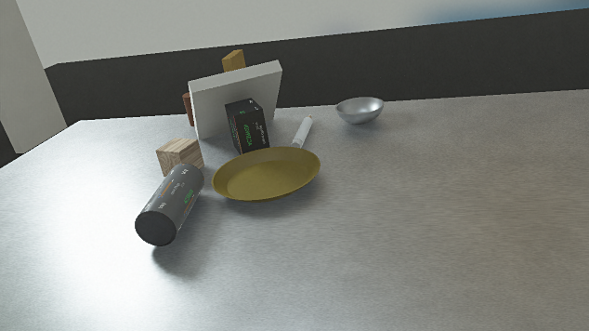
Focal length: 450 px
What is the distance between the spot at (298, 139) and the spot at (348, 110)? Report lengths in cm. 15.4 cm
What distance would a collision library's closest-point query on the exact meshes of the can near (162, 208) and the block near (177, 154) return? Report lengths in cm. 4.5 cm
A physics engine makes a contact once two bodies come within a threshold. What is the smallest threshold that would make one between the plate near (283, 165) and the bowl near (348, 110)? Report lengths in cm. 12.5 cm
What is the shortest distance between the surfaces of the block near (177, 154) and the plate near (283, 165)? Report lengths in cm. 5.8 cm
